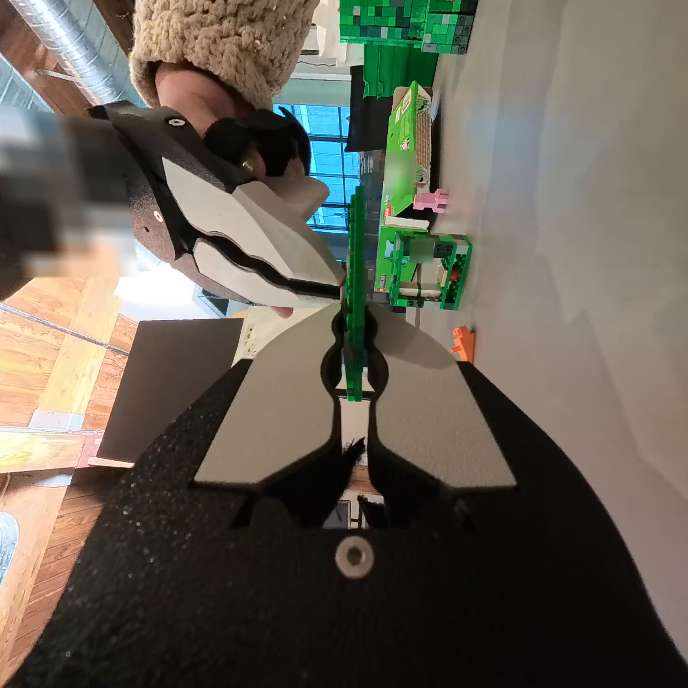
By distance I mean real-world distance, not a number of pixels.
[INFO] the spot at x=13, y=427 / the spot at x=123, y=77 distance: 99 inches
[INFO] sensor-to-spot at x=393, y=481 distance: 3 inches
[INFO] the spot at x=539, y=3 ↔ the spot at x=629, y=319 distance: 8 inches
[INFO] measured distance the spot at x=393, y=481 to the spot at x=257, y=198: 5 inches
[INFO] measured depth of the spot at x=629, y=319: 4 inches
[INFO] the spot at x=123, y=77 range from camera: 91 inches
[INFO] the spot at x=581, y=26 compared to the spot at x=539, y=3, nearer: The spot at x=581, y=26
